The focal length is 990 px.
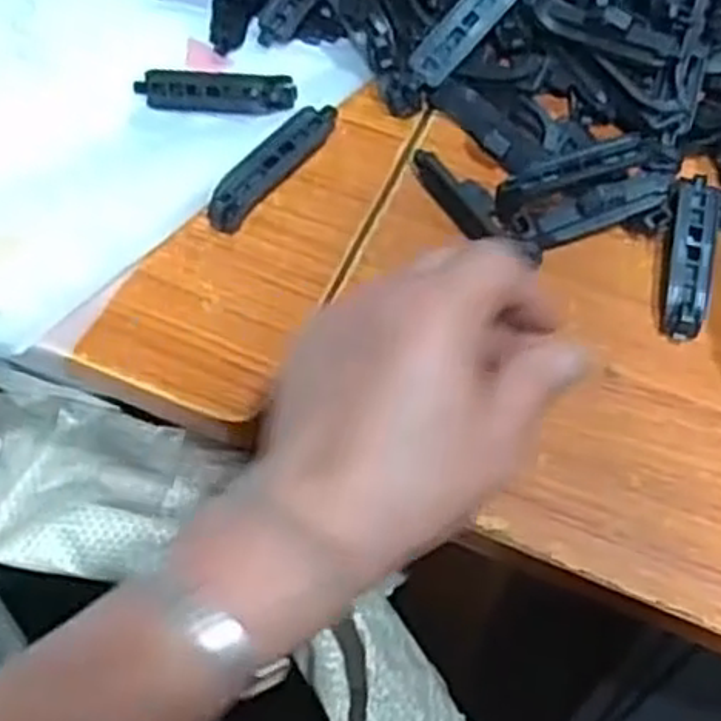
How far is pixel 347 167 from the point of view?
1.510 ft

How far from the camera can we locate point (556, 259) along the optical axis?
437mm

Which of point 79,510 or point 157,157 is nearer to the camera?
point 157,157

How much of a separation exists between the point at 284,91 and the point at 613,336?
18.8 centimetres

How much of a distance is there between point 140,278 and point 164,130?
0.260 ft

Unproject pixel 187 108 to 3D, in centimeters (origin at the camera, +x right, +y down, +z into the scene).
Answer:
(-8.1, -11.9, 47.0)

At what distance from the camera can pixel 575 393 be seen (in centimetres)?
40.8

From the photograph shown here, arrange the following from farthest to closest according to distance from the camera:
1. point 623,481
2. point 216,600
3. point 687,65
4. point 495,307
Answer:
point 687,65 → point 623,481 → point 495,307 → point 216,600

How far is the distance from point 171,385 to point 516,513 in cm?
15.1

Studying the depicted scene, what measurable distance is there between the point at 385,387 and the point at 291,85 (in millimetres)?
212

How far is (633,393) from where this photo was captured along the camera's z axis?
409mm

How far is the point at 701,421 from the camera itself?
1.324 ft

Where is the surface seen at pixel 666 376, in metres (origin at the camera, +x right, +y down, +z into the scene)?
(0.130, 0.007, 0.412)

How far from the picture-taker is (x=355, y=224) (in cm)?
44.7

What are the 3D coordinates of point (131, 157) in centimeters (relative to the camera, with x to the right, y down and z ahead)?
(-10.6, -9.5, 46.6)

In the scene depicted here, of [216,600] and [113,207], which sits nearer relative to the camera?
[216,600]

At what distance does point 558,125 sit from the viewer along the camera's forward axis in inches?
17.68

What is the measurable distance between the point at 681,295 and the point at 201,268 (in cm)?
20.9

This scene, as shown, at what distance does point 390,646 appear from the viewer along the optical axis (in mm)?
416

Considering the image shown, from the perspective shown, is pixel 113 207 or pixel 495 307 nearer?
pixel 495 307

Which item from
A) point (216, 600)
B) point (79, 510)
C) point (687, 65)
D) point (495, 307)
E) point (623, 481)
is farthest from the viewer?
point (79, 510)

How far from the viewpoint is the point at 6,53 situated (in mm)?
464

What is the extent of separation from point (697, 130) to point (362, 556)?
10.92 inches
